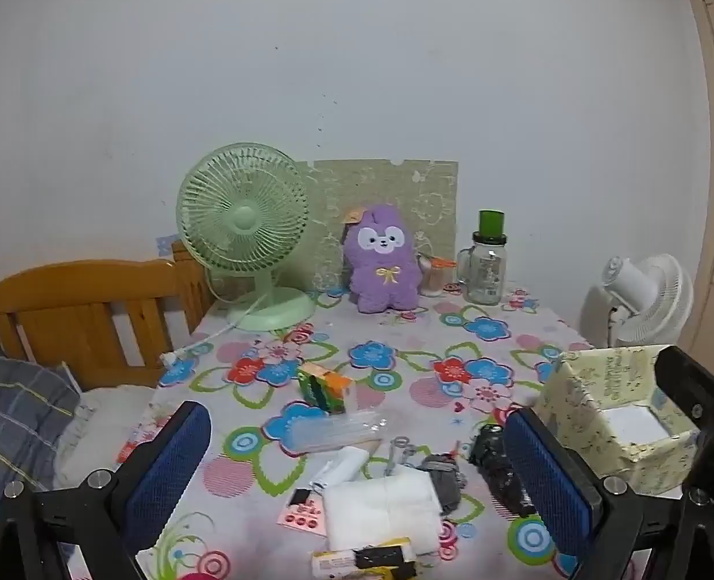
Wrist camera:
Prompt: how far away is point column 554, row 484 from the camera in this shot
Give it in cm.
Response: Around 7 centimeters

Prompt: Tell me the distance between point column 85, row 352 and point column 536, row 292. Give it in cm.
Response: Around 124 centimeters

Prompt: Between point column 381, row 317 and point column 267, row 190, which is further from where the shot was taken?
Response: Point column 381, row 317

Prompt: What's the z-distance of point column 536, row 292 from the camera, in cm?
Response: Around 86 centimeters

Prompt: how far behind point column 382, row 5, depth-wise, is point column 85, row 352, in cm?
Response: Around 16 centimeters

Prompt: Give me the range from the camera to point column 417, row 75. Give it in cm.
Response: Around 65 centimeters

